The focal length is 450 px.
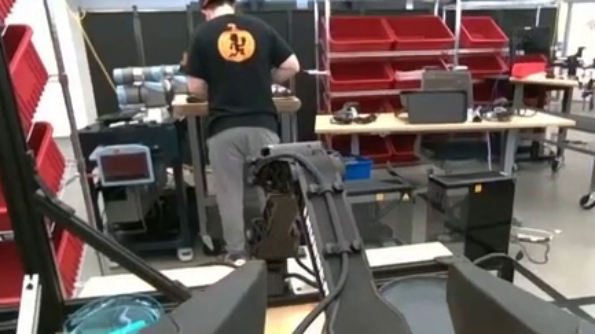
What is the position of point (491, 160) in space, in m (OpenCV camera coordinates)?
(1.531, -0.054, 3.449)

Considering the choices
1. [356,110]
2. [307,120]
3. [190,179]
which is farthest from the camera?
[307,120]

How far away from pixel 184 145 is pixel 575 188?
11.105 ft

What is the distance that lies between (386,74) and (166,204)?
209.1cm

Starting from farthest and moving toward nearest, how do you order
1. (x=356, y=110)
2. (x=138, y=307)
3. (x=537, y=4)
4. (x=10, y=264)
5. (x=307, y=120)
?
(x=537, y=4) > (x=307, y=120) > (x=356, y=110) > (x=10, y=264) > (x=138, y=307)

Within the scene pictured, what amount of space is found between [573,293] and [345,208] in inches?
97.08

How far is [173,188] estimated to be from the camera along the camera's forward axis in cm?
309.0

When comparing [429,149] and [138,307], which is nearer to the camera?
[138,307]

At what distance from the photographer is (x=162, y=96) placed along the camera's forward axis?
2.735 metres

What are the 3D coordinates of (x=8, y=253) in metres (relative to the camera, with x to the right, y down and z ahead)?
(-1.046, 0.315, 1.627)

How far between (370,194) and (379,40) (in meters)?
1.671

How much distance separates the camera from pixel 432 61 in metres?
3.856

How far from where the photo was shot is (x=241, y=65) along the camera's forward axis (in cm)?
223.5

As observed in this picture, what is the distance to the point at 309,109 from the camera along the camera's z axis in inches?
152.01

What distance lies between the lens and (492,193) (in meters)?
2.610

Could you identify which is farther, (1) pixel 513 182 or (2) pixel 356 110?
(2) pixel 356 110

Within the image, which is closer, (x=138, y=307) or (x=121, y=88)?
(x=138, y=307)

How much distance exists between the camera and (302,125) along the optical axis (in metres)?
3.814

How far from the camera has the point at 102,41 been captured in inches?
164.37

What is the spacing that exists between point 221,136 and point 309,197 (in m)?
1.909

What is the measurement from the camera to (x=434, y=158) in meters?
3.507

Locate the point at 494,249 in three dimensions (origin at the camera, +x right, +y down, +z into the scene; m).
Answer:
(1.247, 0.522, 2.729)

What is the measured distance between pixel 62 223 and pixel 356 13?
11.616 feet
